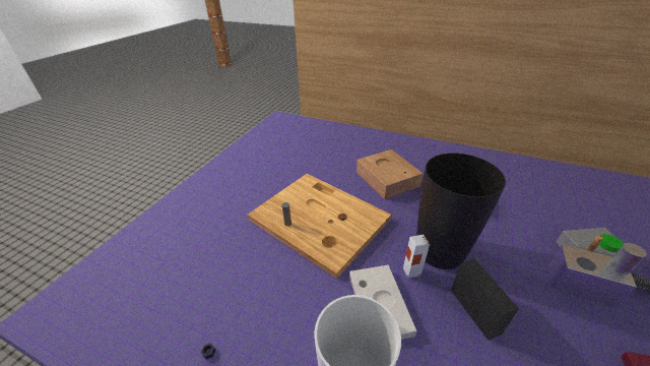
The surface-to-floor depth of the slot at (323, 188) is 1.0 cm.
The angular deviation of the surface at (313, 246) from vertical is 90°.
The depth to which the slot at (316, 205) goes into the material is 0.4 cm.
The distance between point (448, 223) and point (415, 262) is 7.0 cm.
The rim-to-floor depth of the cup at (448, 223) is 13.2 cm.
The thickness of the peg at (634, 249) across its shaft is 2.1 cm.
